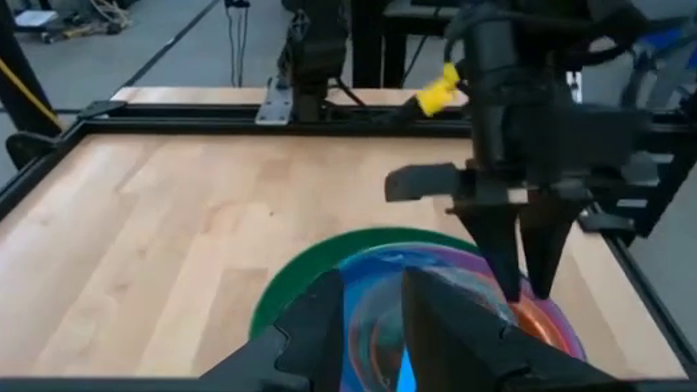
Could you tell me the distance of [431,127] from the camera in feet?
2.228

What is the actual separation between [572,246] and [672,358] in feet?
0.479

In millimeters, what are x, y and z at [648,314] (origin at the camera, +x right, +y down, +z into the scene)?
(287, 113, 417)

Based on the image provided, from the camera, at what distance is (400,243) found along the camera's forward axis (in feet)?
1.262

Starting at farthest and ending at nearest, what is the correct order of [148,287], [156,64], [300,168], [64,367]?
1. [156,64]
2. [300,168]
3. [148,287]
4. [64,367]

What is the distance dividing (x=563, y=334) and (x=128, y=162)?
59.1 cm

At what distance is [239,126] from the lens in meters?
0.686

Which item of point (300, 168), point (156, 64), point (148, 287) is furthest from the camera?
point (156, 64)

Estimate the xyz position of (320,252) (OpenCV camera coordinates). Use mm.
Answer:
(-25, 51, 385)

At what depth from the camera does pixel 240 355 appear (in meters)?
0.061

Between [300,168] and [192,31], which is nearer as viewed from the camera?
[300,168]

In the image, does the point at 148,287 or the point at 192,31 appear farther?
the point at 192,31

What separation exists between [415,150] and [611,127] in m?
0.407

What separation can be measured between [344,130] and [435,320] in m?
0.618

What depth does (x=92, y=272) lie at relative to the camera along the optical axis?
44.7 centimetres

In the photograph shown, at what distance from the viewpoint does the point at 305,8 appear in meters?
0.563

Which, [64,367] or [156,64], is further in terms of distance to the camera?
[156,64]

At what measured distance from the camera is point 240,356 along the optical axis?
61mm

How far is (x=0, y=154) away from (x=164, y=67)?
1.375 metres

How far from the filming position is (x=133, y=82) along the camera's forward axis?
312.1cm

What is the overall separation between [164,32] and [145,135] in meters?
3.917

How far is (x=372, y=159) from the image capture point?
2.077 feet

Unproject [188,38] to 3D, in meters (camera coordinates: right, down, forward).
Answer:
(-1.457, -1.433, 3.928)
